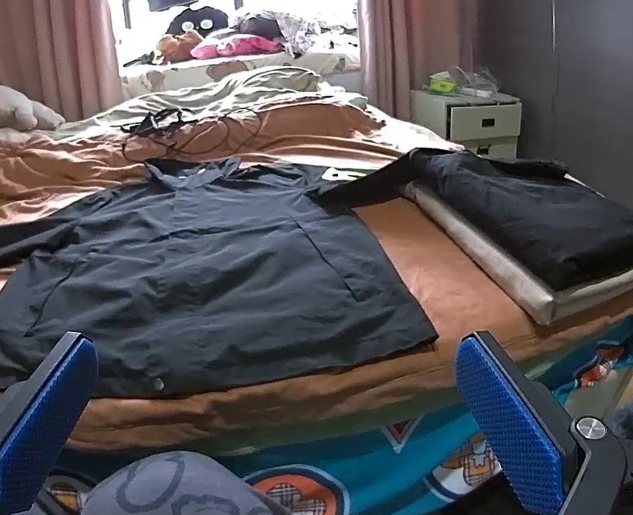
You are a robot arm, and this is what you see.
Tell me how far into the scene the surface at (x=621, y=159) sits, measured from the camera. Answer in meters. About 1.26 metres
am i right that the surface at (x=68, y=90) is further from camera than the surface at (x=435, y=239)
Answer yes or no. Yes
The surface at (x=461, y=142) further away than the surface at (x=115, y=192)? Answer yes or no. Yes
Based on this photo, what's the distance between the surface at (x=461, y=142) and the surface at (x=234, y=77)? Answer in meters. About 0.99 metres
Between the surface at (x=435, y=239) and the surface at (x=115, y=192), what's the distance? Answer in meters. About 0.69 metres
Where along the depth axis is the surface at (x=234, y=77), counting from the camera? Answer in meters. About 1.57 metres
